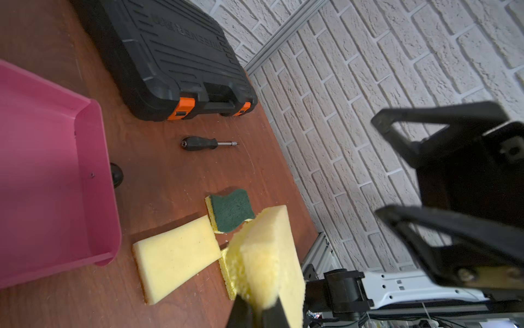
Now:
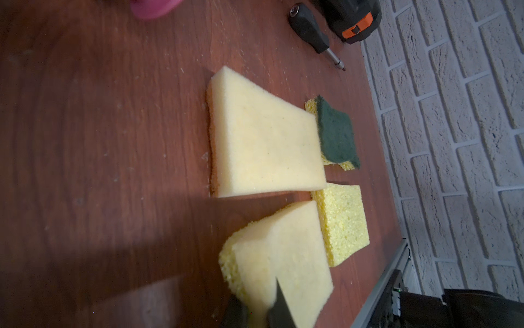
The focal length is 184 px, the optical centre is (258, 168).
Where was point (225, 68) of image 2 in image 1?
[138, 241]
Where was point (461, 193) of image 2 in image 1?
[343, 192]
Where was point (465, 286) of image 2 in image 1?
[361, 253]
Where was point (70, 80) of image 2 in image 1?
[67, 295]
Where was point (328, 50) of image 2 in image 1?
[220, 143]
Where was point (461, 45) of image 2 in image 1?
[317, 95]
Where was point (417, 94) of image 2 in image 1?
[303, 129]
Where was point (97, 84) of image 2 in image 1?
[78, 288]
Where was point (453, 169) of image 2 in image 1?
[335, 177]
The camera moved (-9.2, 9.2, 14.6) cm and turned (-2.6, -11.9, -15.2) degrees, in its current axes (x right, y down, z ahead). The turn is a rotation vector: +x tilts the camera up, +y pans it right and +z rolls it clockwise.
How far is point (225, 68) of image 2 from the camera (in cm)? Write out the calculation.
Match in image 1: (138, 241)
Lens distortion: small, but non-square pixels can throw off triangulation
Depth by eye: about 10.8 cm
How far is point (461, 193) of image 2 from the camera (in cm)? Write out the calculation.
Match in image 1: (343, 192)
Lens distortion: small
Without the rotation = (343, 192) rotated by (2.6, 11.9, 15.2) degrees = (384, 215)
Disparity in x = 384 - 461 = -77 px
Pixels from centre = 384 - 258 = 126 px
Depth = (focal length * move right - pixels from centre * move ahead) / disparity = (184 * (-9.2) - 126 * 14.6) / (-77) = (-1692.8 - 1839.6) / (-77) = -3532.4 / (-77) = 45.9 cm
